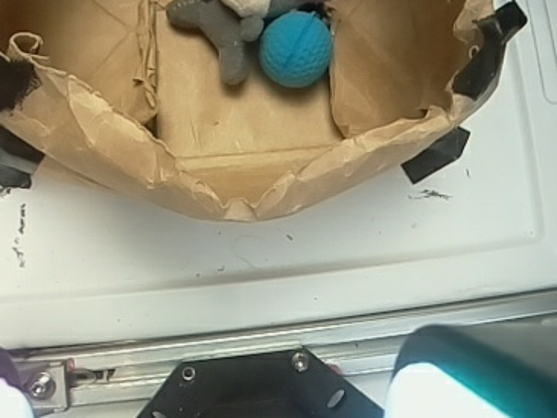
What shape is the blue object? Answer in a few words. Round, like a ball.
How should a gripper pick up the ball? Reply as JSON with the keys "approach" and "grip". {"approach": "come down from above through the open top, keeping clear of the paper sides", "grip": "close the fingers on opposite sides of the ball, gently but firmly enough that it doesn't roll away"}
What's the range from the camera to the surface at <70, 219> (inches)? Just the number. 10.8
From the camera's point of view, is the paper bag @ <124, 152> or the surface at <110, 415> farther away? surface at <110, 415>
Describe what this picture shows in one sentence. An open brown paper bag, held with black tape on a white surface, contains a textured blue ball and a grey soft toy, with parts of the robot or gripper equipment along the bottom edge.
